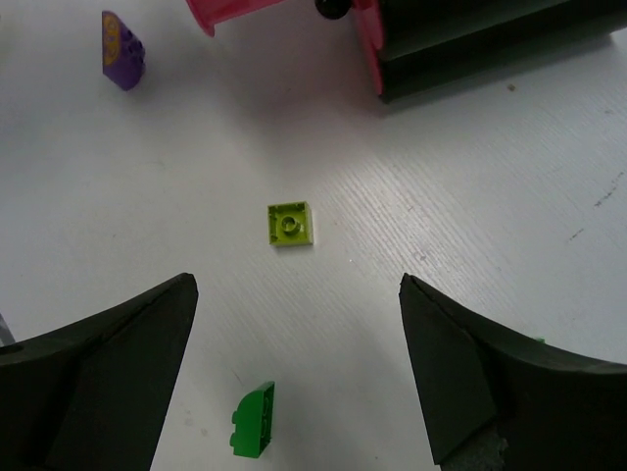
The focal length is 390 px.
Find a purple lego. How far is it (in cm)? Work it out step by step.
Position in the image: (122, 49)
Edges: (123, 24), (123, 89)
Apparent span = 89 - 24 = 65 px
True span ≈ 5.7 cm
Distance from the camera = focal length · true span / apparent span = 390 · 5.7 / 65 = 34.2 cm
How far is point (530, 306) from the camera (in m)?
0.286
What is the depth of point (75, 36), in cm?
39.1
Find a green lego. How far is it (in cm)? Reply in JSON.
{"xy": [253, 420], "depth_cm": 27.8}
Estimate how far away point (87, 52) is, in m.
0.386
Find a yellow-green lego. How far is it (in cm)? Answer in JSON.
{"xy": [291, 224], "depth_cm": 31.5}
